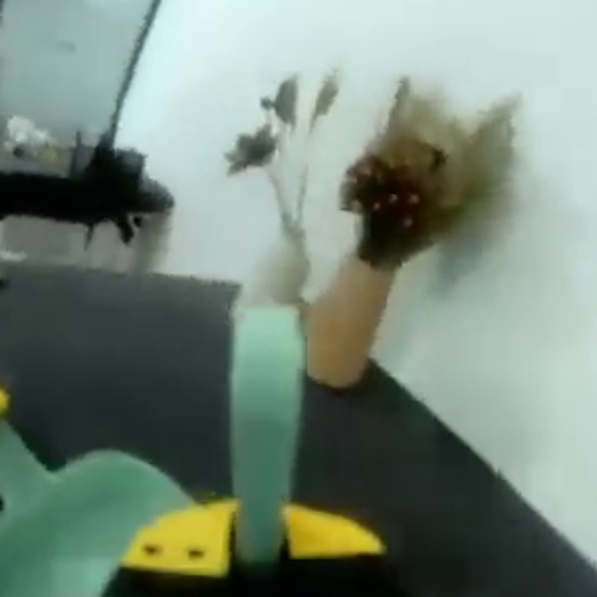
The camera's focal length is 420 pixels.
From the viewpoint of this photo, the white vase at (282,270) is 19in away.
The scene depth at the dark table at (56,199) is 41in.
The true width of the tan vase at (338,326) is 3in.
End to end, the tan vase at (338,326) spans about 5in.
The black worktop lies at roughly 16in from the camera.
